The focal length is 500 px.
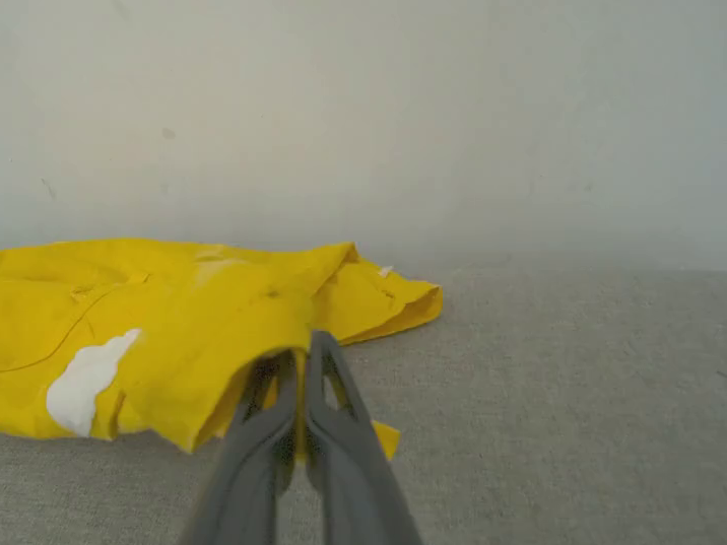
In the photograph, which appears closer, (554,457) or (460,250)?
(554,457)

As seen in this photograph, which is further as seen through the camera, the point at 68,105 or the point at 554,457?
the point at 68,105

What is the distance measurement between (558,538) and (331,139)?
288mm

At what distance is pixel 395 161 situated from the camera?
1.280 ft

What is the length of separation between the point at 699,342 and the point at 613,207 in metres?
0.158

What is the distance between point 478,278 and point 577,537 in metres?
0.160

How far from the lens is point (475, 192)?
407 mm

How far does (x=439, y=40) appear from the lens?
329 mm

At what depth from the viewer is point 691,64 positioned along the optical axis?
0.339 metres

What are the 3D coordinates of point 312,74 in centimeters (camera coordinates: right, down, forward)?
(-3.6, -13.6, 34.3)

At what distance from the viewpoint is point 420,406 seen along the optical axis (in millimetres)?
239

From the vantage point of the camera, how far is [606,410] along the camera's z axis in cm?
24.4

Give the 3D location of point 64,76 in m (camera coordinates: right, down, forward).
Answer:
(-0.219, -0.144, 0.342)

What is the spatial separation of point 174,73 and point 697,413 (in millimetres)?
367

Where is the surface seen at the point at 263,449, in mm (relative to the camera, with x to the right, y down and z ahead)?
(-14, 25, 70)

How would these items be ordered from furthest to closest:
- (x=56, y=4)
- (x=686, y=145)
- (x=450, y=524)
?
1. (x=686, y=145)
2. (x=56, y=4)
3. (x=450, y=524)

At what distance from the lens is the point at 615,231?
0.430 meters

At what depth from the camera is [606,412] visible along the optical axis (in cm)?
24.3

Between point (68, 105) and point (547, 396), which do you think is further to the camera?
point (68, 105)

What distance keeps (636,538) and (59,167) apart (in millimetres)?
451

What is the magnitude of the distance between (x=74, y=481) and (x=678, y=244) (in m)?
0.463

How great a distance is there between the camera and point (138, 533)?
0.185 m

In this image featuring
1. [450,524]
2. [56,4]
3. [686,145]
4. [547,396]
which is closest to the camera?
[450,524]
